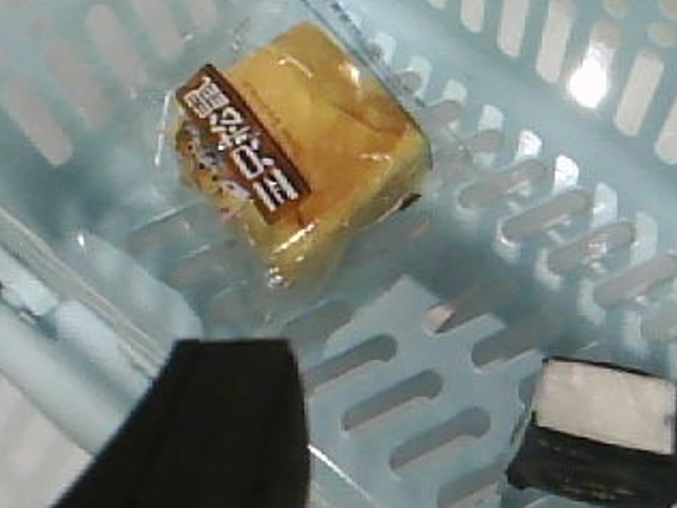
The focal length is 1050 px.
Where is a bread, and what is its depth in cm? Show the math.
Pixel: (328, 155)
Opposite edges: (229, 69), (365, 226)
Apparent span = sqrt((365 - 229)^2 + (226 - 69)^2) = 208 px
Physical span ≈ 7.6 cm
Distance from the camera = focal length * physical span / apparent span = 1050 * 7.6 / 208 = 38.4 cm
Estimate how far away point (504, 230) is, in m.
0.415
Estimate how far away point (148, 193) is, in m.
0.417
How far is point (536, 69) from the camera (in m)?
0.421
